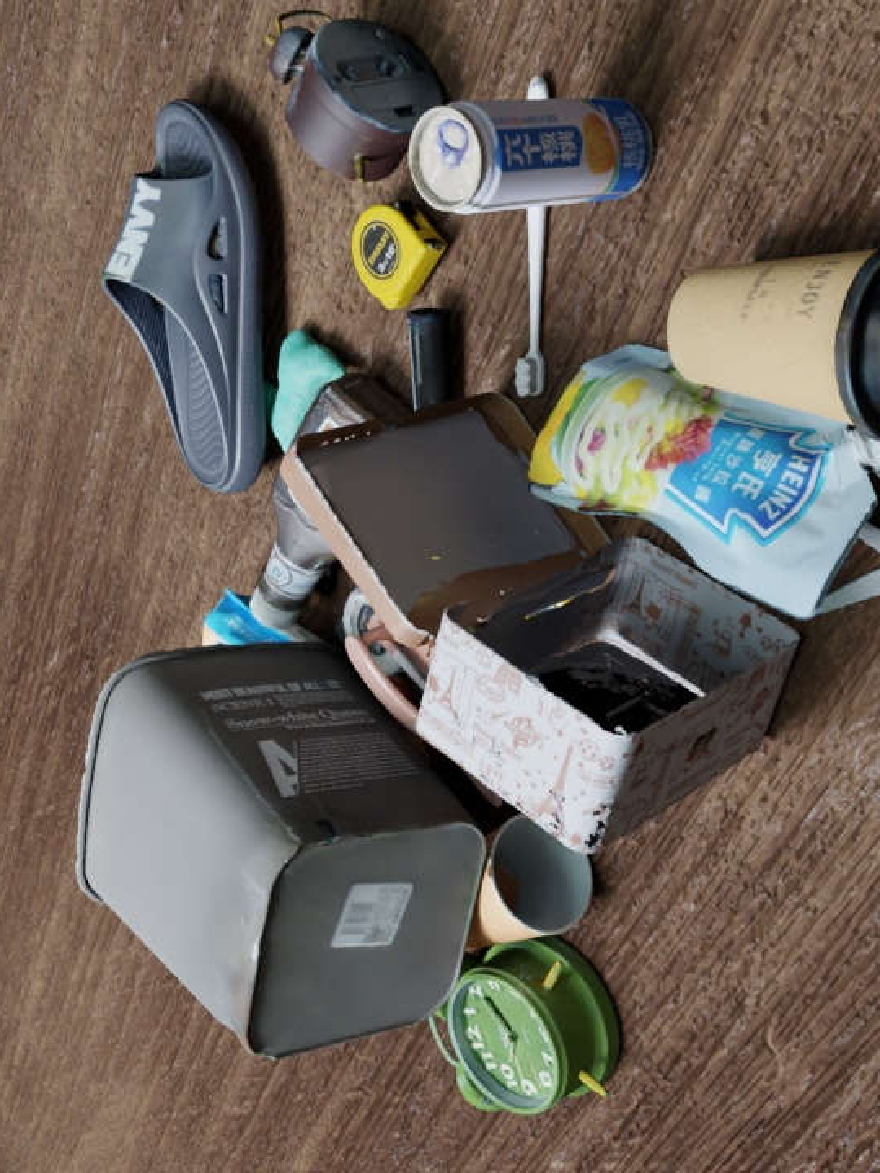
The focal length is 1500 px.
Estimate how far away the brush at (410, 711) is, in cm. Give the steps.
Edge pixels: (347, 616), (503, 803)
Physical span across the view ≈ 15.4 cm
Apparent span = √((503 - 347)² + (803 - 616)²) = 244 px
Distance from the camera = focal length × physical span / apparent span = 1500 × 15.4 / 244 = 94.7 cm
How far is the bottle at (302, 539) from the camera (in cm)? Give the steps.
Edge pixels: (375, 377), (259, 618)
Physical span across the view ≈ 18.0 cm
Apparent span = √((375 - 259)² + (618 - 377)²) = 267 px
Distance from the camera = focal length × physical span / apparent span = 1500 × 18.0 / 267 = 101.1 cm
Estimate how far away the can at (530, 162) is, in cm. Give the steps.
Edge pixels: (407, 158), (654, 153)
Physical span across the view ≈ 12.7 cm
Apparent span = √((654 - 407)² + (158 - 153)²) = 247 px
Distance from the camera = focal length × physical span / apparent span = 1500 × 12.7 / 247 = 77.1 cm
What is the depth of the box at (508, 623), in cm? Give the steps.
Edge pixels: (298, 440), (718, 775)
Physical span across the view ≈ 29.5 cm
Apparent span = √((718 - 298)² + (775 - 440)²) = 537 px
Distance from the camera = focal length × physical span / apparent span = 1500 × 29.5 / 537 = 82.4 cm
